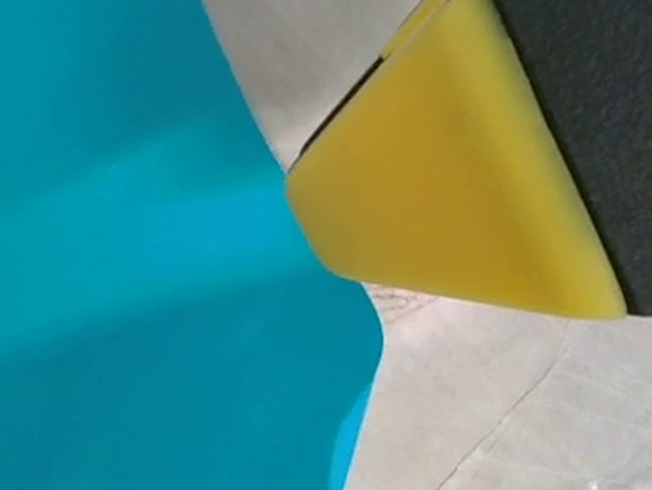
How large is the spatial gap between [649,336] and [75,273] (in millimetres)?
196

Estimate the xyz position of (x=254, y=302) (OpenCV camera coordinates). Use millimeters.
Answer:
(-17, 13, 173)

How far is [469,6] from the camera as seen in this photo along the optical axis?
69mm

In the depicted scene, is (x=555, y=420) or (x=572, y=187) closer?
(x=572, y=187)

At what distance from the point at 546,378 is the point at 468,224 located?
164 mm

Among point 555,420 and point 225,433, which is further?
point 555,420

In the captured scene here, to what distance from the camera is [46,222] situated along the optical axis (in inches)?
5.72

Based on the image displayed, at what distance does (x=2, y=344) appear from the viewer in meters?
0.137

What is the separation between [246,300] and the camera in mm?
172

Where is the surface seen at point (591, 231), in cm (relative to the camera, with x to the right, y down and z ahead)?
(2.5, -0.1, 7.4)

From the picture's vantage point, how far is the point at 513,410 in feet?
0.721

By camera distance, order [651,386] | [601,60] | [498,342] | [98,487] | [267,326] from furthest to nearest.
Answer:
[651,386], [498,342], [267,326], [98,487], [601,60]

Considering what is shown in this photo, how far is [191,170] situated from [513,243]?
10.3cm

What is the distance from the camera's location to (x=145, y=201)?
0.159 metres

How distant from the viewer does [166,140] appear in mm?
164

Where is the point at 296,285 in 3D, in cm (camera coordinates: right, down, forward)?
(-0.7, 1.0, 18.0)

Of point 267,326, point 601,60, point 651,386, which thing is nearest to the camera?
point 601,60

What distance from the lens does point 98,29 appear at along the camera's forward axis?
15.7cm

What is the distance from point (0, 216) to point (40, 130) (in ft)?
0.065

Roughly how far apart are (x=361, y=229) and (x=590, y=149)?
1.12 inches

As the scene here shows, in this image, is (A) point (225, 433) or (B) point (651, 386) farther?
(B) point (651, 386)

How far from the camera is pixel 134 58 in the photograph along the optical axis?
162mm
